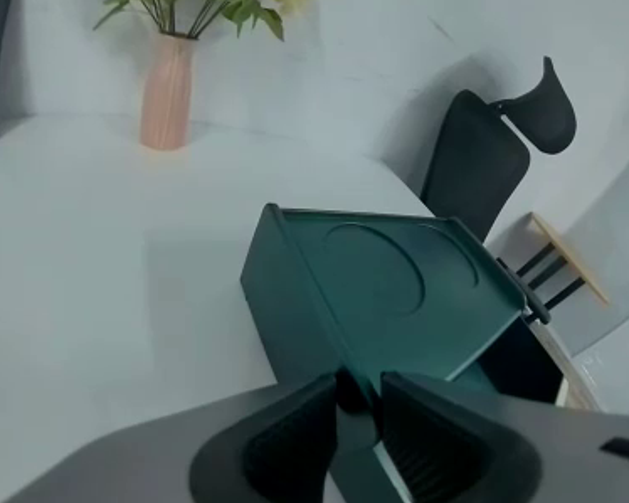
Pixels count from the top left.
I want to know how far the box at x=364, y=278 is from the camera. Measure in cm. I'd estimate 15.7 cm.
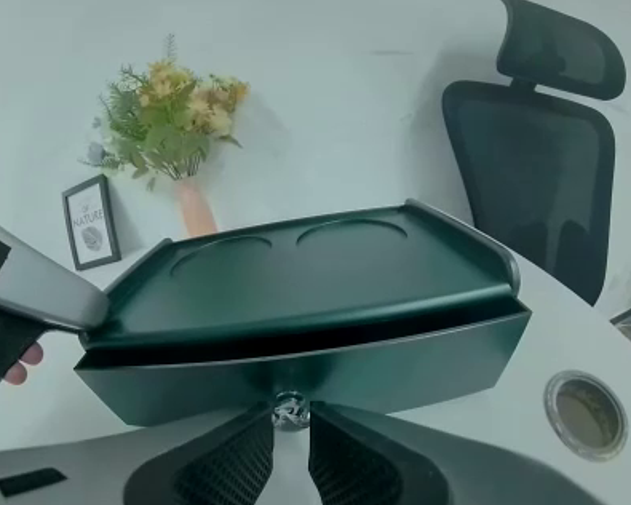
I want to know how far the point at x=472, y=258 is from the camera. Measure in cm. I'd estimate 13.0 cm.
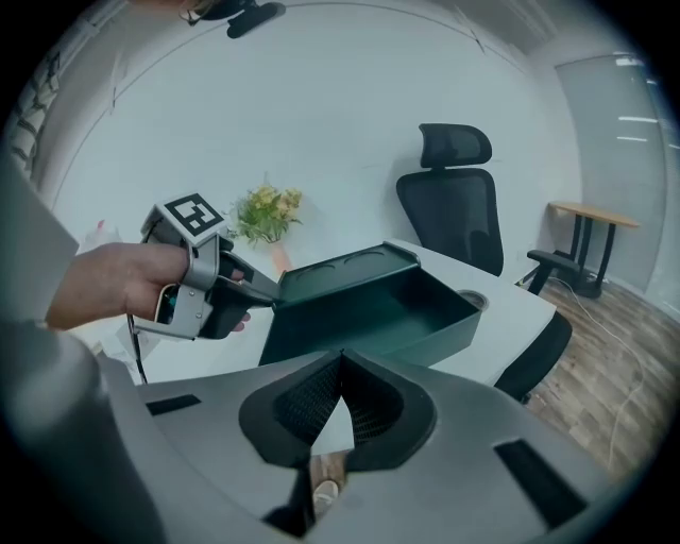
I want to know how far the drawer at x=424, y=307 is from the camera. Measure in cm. I'd estimate 22.4 cm.
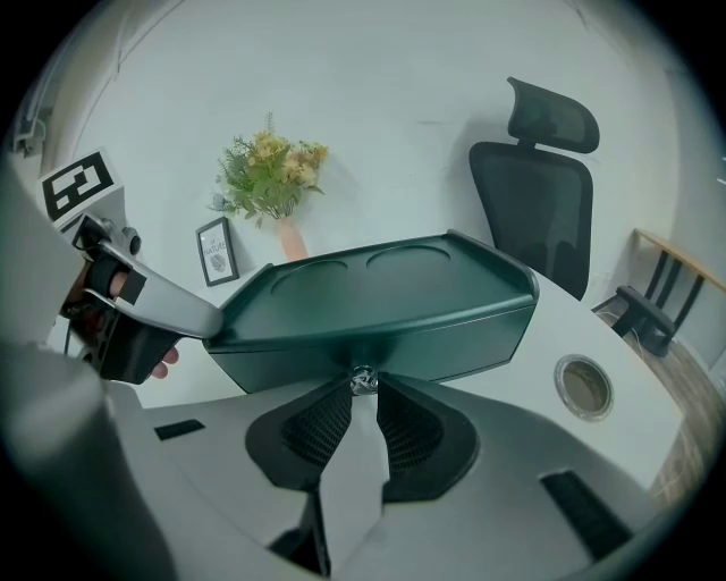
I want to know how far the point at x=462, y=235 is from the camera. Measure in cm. I'd estimate 16.9 cm.
